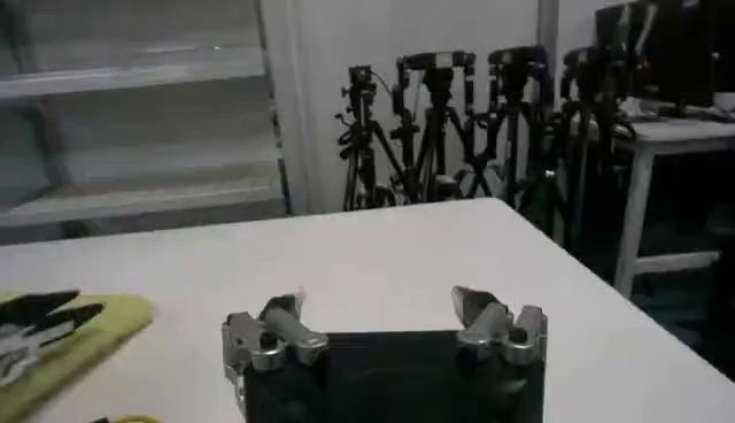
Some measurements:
depth of the clothes seen at [85, 337] - 0.414 meters
the point at [222, 37] distance from viewpoint - 1.396 meters
the point at [115, 244]/the point at [75, 338] farther from lens - the point at [115, 244]
depth to the point at [456, 77] - 1.617 meters
camera depth of the point at [582, 364] - 0.327 meters
depth reading for the point at [120, 197] - 1.231 meters
d(the clothes seen at [85, 337], the point at [120, 197]) - 0.983 meters
Euclidean the point at [456, 77]–the point at [582, 364] - 1.491 meters
